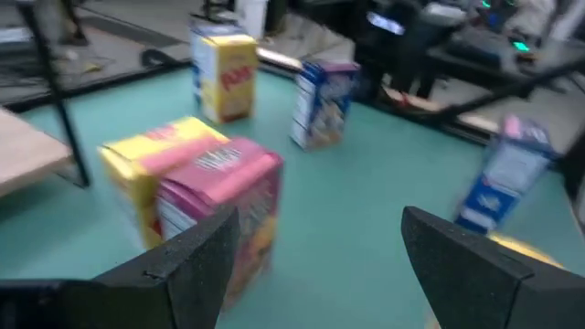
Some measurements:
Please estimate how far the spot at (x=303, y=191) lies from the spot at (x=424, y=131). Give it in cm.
30.9 cm.
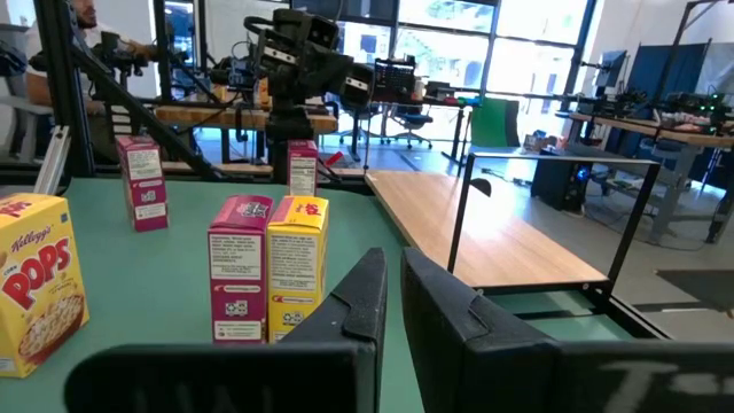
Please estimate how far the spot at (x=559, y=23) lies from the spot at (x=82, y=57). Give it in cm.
423.2 cm.
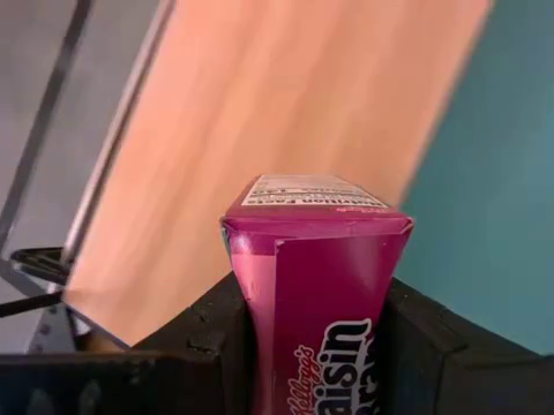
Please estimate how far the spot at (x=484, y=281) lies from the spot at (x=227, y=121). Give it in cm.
20.2 cm.
